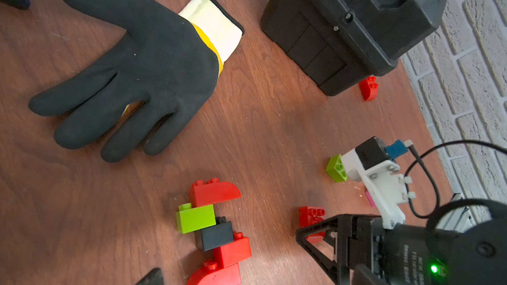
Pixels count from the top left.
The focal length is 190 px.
**Question:** What is the current distance between the fingertips and the loose green brick at (336, 169) in cm? Use a full sentence.
**Answer:** Measured at the fingertips, my distance to the loose green brick at (336, 169) is 25.9 cm.

